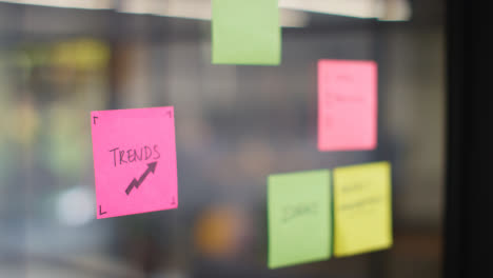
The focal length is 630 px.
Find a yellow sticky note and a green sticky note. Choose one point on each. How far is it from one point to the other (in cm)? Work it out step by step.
Yellow sticky note: pixel (362, 209), depth ≈ 55.1 cm
Green sticky note: pixel (299, 217), depth ≈ 52.2 cm
Offset in the image plane ≈ 5.8 cm
Depth offset = 55.1 − 52.2 = 2.9 cm
Straight-line distance = √(offset in the image plane² + depth offset²) = √(5.8² + 2.9²) = 6.5 cm
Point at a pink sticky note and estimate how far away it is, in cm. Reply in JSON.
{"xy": [134, 161], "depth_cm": 45.9}
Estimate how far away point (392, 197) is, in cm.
56.6
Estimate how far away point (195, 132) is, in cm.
48.0
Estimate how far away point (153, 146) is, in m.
0.465
